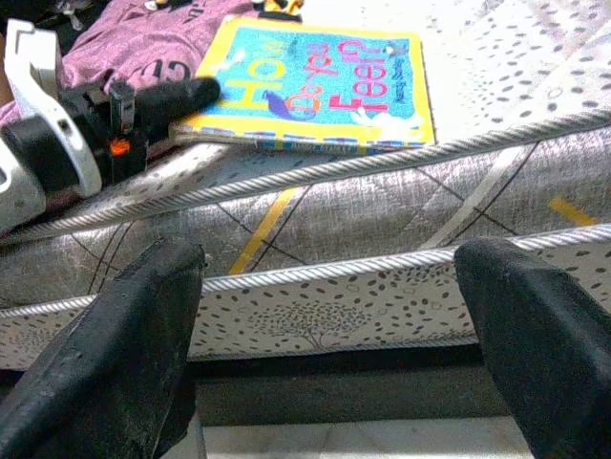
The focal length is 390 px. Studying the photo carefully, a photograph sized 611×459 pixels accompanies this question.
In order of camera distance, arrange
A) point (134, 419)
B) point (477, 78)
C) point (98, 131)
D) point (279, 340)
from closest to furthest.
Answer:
point (134, 419)
point (98, 131)
point (477, 78)
point (279, 340)

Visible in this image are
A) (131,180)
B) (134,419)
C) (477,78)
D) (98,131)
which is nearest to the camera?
(134,419)

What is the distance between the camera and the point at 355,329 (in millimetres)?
347

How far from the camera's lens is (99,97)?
241mm

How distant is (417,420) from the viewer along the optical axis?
522 mm

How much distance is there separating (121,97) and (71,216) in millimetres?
133

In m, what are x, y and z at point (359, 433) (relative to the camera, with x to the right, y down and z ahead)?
(0.076, 0.284, 0.532)

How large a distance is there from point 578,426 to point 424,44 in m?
0.348

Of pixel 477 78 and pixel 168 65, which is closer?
pixel 477 78

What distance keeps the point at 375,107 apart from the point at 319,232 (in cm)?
10.1

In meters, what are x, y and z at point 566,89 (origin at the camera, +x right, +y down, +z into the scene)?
(0.168, -0.087, 0.248)

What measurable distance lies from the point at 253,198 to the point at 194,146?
96mm

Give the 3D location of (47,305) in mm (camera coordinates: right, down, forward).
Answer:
(-232, 71, 351)

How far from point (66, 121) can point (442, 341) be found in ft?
1.114

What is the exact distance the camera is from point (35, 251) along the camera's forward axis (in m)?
0.320

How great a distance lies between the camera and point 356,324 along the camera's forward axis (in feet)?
1.116

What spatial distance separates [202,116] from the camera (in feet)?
0.944

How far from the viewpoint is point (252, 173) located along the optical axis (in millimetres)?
291

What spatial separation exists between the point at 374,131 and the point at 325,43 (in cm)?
13.7

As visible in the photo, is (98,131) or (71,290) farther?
(71,290)

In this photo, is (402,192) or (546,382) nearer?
(546,382)

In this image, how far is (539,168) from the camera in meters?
0.229

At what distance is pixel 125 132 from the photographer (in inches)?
9.58
